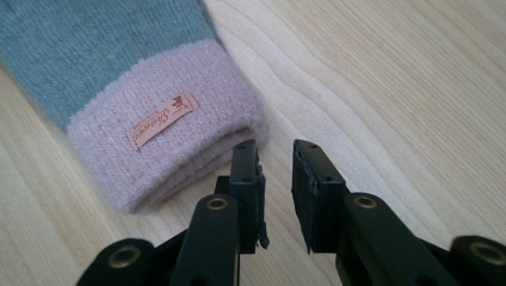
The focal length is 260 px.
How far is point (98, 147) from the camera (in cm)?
12.6
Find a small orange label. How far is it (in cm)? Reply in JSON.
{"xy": [161, 120], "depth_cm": 12.7}
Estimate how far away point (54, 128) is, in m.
0.142
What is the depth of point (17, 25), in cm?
14.8
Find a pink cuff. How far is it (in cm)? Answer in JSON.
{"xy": [173, 137], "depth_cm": 12.6}
